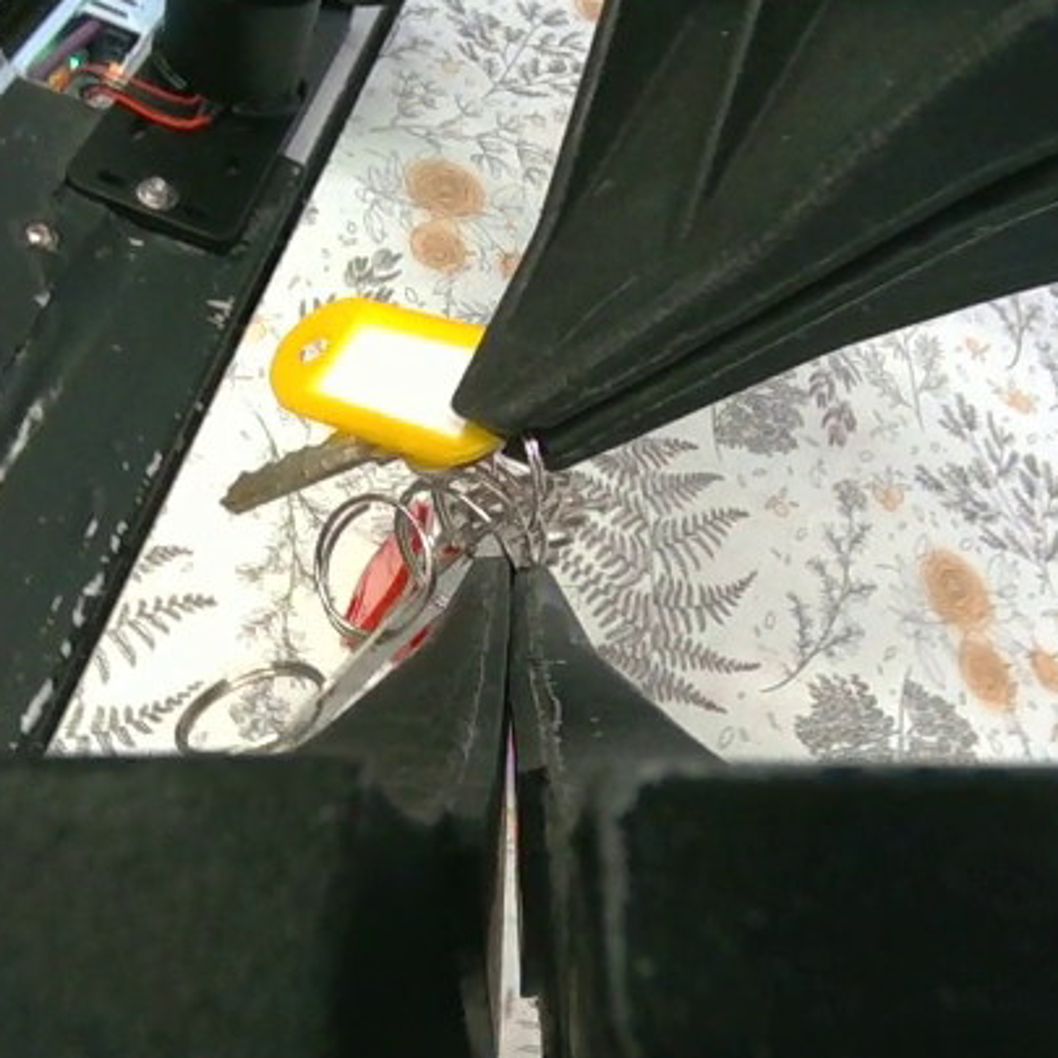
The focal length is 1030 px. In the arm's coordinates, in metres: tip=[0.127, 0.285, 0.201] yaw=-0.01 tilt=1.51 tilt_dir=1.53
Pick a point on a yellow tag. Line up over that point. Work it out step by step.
Yellow tag: at (385, 380)
Going straight down, the gripper lands at: (275, 893)
Error right in the image ≈ -0.023 m (measured parallel to the ground, though from here the point appears right of the landing spot)
Error up in the image ≈ 0.026 m
Image right, in the arm's axes = (cos(yaw), sin(yaw)) = (cos(-0.01), sin(-0.01)) = (1.000, -0.010)
Image up, in the arm's axes = (-sin(yaw), cos(yaw)) = (0.010, 1.000)
Move = error right × image right + error up × image up = -0.023 × (1.000, -0.010) + 0.026 × (0.010, 1.000) = (-0.023, 0.026) m
Goal = tip + move = (0.127, 0.285) + (-0.023, 0.026) = (0.104, 0.311) m
Length of the move = √((-0.023)² + 0.026²) = 0.035 m
Lined up before the move (within 0.02 m)? 0.035 ≥ 0.02, so no
